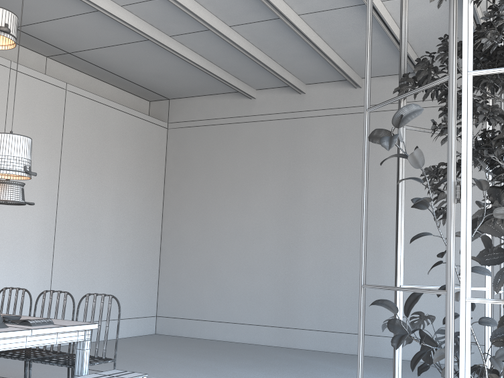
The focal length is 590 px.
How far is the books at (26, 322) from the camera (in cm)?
413.6
